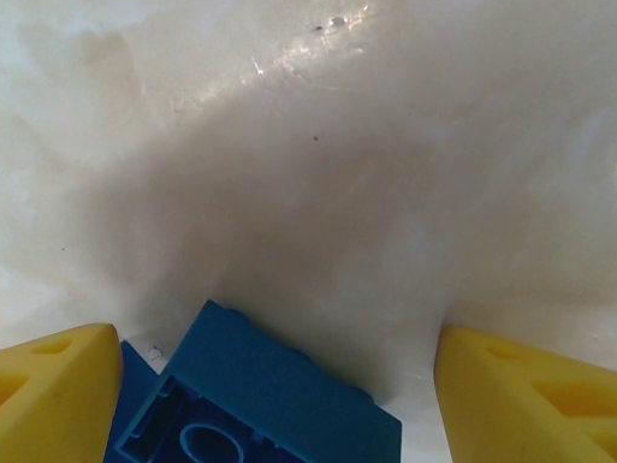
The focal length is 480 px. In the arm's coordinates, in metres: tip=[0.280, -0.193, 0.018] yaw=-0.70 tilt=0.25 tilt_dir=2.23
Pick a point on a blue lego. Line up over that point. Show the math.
Blue lego: pixel (237, 397)
Spot straight below the gripper: (277, 350)
Gap right in the image ≈ -0.004 m
Gap up in the image ≈ -0.001 m
Image right, in the arm's axes = (cos(yaw), sin(yaw)) = (cos(-0.70), sin(-0.70)) = (0.765, -0.644)
Image up, in the arm's axes = (-sin(yaw), cos(yaw)) = (0.644, 0.765)
Move = gap right × image right + gap up × image up = -0.004 × (0.765, -0.644) + (-0.001) × (0.644, 0.765) = (-0.004, 0.002) m
New position = tip + move = (0.280, -0.193) + (-0.004, 0.002) = (0.276, -0.191) m
Length of the move = √((-0.004)² + 0.002²) = 0.004 m
Lined up already (within 0.02 m)? 0.004 < 0.02, so yes
